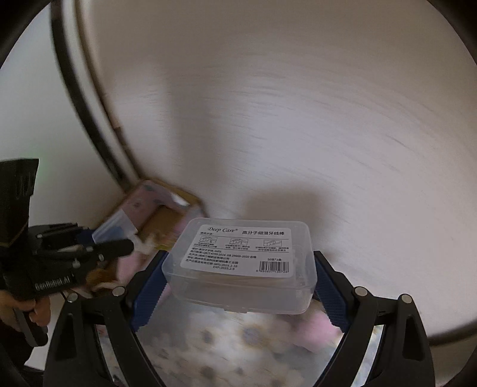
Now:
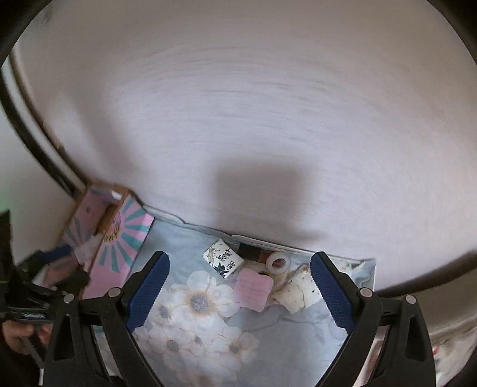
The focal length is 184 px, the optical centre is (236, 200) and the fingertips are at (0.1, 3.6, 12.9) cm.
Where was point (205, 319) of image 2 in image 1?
[254, 352]
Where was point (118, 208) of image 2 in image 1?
[182, 218]
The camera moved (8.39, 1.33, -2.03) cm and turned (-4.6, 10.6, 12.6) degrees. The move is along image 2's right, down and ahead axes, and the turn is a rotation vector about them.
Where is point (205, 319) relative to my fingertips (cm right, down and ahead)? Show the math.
Match in image 1: (254, 352)
Lens distortion: too large to triangulate
Estimated depth ≈ 24.3 cm
Right of the camera ≈ -4.8 cm
Down from the camera ≈ 18.9 cm
From the fingertips = (right, down, depth) - fingertips = (-4.8, 18.9, 24.3) - (0.1, 3.6, 12.9) = (-4.9, 15.3, 11.4) cm
Between the fingers? no
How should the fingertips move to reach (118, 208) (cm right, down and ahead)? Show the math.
Match in image 1: (182, 218)
Lens distortion: too large to triangulate
Estimated depth ≈ 28.6 cm
Right of the camera ≈ -21.6 cm
Down from the camera ≈ 1.5 cm
From the fingertips = (right, down, depth) - fingertips = (-21.6, 1.5, 28.6) - (0.1, 3.6, 12.9) = (-21.7, -2.1, 15.7) cm
Between the fingers? no
